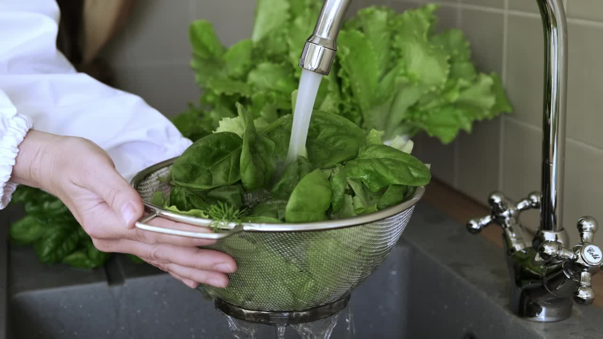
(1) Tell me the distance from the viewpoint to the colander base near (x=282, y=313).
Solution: The estimated depth of the colander base near (x=282, y=313) from the camera is 80.2 cm.
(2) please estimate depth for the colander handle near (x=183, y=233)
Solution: The depth of the colander handle near (x=183, y=233) is 68.9 cm.
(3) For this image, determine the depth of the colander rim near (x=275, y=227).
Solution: Seen from the camera, the colander rim near (x=275, y=227) lies at a depth of 71.3 cm.
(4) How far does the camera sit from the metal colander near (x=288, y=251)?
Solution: From the lens, the metal colander near (x=288, y=251) is about 74.0 cm away.
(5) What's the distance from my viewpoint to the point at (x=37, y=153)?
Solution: The point at (x=37, y=153) is at a depth of 86.3 cm.
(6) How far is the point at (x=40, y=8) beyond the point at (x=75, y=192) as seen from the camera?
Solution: The difference in camera distance, the point at (x=40, y=8) minus the point at (x=75, y=192), is 20.8 cm.
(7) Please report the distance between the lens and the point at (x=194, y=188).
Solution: Looking through the camera, the point at (x=194, y=188) is about 76.6 cm away.
